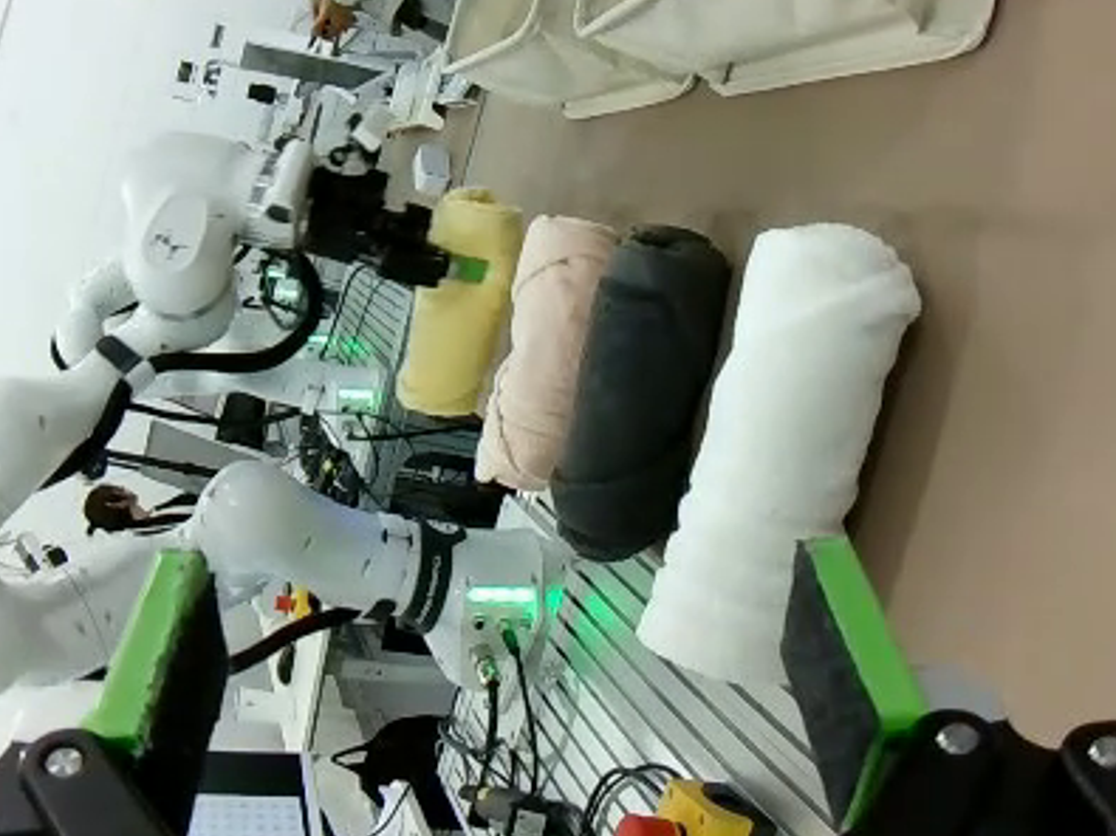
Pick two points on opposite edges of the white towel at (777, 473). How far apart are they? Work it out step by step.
Physical size ≈ 21.1 cm
Endpoints: (717, 679), (851, 226)
Size in the image = √((851 - 717)² + (679 - 226)²) = 472 px
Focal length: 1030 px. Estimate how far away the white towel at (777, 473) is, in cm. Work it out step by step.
Depth = focal length × physical size / size in the image = 1030 × 21.1 / 472 = 46.0 cm
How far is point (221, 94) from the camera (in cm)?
472.2
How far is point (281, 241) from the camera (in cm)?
90.0
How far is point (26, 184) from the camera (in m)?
4.70
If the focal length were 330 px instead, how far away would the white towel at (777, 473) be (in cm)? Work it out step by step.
Depth = focal length × physical size / size in the image = 330 × 21.1 / 472 = 14.8 cm
